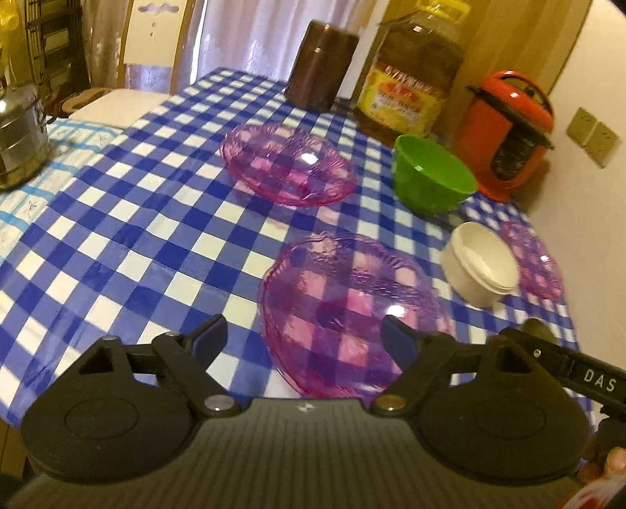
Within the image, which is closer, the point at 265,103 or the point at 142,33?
the point at 265,103

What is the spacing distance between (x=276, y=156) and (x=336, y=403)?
0.397 meters

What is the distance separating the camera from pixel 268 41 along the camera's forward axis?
1230mm

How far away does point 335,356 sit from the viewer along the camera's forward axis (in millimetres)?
242

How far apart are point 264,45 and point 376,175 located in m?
1.266

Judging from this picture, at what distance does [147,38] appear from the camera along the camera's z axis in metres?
0.962

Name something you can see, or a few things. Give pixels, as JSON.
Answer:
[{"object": "white bowl", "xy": [483, 262]}, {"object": "green bowl", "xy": [432, 176]}, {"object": "steel tiffin", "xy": [20, 133]}]

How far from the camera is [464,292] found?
32.6cm

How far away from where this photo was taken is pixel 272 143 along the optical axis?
0.433 m

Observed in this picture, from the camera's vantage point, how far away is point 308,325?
0.837 ft

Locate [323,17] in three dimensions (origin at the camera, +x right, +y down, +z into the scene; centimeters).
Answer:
(8.7, -112.8, 109.9)

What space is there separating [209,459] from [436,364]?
0.220 feet

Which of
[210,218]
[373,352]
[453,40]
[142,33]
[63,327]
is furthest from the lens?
[142,33]

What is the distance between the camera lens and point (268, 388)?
206mm

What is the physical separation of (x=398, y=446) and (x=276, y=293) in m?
0.220

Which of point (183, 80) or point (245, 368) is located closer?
point (245, 368)

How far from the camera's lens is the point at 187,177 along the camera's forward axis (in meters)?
0.332

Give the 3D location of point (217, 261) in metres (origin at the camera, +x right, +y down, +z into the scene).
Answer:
(-0.085, 0.013, 0.271)
